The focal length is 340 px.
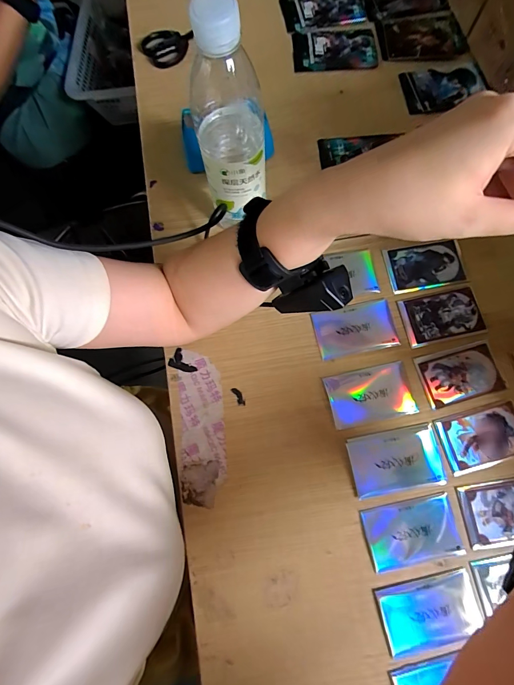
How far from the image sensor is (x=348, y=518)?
0.36 metres

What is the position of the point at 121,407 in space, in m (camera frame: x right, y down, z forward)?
(-0.116, 0.056, 0.291)

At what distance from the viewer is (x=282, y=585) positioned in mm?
344

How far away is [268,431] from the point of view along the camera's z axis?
0.38 meters

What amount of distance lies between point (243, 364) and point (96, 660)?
0.872 ft

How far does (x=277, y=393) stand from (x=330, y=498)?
124 millimetres

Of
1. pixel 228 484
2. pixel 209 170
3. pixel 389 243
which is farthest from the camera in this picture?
pixel 389 243

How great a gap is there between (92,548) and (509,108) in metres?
0.34

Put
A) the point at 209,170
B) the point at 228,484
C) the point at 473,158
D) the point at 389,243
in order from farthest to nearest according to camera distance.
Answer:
the point at 389,243 → the point at 228,484 → the point at 209,170 → the point at 473,158

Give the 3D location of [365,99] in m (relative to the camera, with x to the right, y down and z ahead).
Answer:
(0.158, -0.353, 0.493)

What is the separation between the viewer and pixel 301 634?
1.101 feet

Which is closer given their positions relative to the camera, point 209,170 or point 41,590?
point 41,590

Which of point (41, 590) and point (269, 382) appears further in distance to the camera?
point (269, 382)

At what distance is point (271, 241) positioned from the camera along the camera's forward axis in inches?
9.40

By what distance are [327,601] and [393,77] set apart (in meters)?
0.68

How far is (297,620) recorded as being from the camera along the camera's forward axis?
338 millimetres

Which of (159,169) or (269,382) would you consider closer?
(269,382)

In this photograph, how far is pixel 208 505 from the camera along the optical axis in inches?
14.22

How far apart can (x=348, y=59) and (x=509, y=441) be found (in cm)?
55.6

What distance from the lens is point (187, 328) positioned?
34.4 cm

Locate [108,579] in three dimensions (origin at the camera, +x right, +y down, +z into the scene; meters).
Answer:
(-0.097, 0.154, 0.221)

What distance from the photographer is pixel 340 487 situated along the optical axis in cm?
36.3

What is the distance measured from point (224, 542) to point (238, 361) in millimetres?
192
